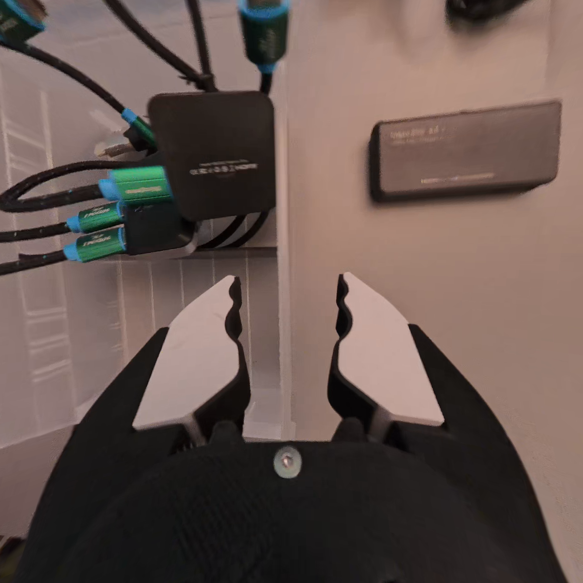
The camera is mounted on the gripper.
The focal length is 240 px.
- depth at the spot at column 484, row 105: 20.0 centimetres
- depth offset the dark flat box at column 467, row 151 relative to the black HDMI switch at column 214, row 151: 5.5 centimetres
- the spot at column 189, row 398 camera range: 6.6 centimetres
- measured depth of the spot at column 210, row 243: 21.6 centimetres
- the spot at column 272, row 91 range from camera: 13.4 centimetres
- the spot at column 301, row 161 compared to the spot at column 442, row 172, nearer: the spot at column 442, row 172
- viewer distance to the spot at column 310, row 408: 24.3 centimetres
